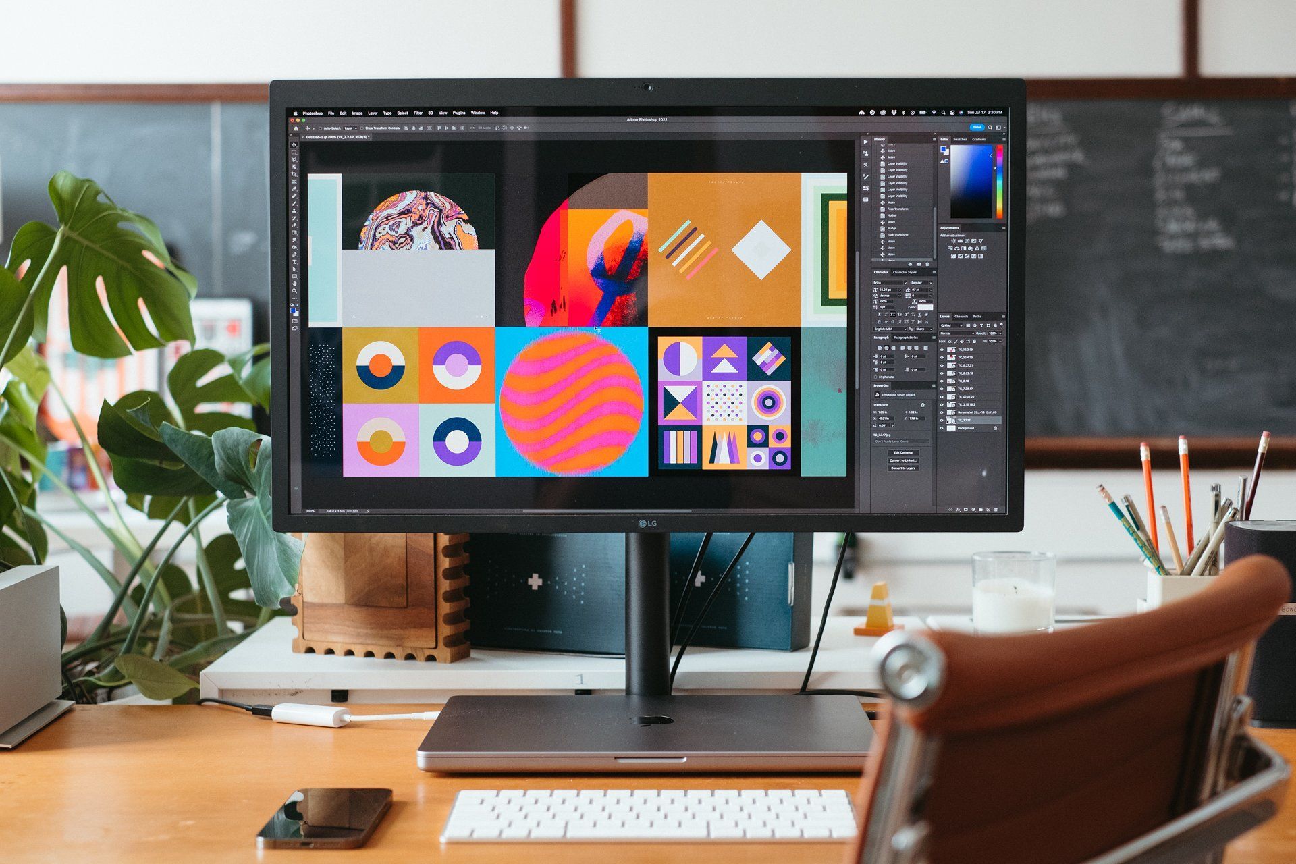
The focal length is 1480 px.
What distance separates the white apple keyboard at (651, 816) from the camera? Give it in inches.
40.6 in
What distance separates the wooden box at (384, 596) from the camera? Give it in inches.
51.7 in
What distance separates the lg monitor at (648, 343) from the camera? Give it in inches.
47.2 in
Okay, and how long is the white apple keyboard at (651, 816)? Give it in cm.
28.2 cm
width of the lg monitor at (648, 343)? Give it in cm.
60.6 cm
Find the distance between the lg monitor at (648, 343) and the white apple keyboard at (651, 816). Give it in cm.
37.8 cm
